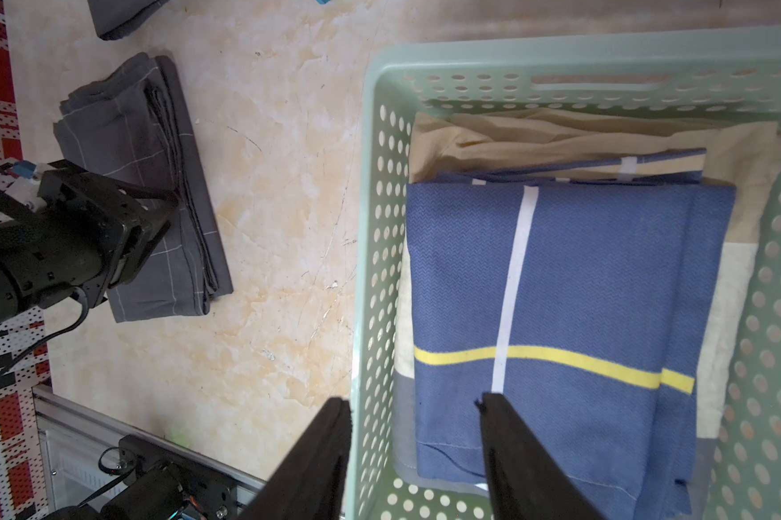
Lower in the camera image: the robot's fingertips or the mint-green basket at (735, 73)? the robot's fingertips
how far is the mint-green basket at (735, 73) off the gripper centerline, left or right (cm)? right: 15.3 cm
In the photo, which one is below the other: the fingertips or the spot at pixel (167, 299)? the fingertips
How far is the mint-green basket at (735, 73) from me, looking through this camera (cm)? approximately 14.0 cm
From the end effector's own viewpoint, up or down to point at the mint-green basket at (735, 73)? up
